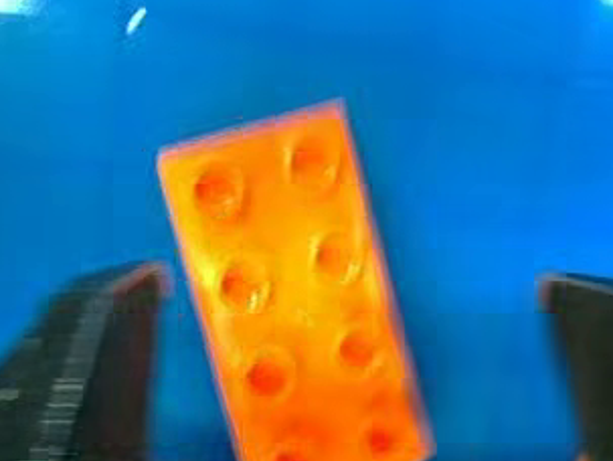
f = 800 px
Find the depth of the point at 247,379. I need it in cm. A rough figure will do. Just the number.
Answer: 13
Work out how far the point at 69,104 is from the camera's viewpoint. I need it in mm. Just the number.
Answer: 138
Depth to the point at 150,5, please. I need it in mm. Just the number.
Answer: 139
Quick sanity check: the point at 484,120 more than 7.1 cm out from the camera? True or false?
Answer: True
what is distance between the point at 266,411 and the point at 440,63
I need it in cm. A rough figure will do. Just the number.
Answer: 7
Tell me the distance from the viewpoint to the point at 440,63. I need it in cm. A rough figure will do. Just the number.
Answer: 15
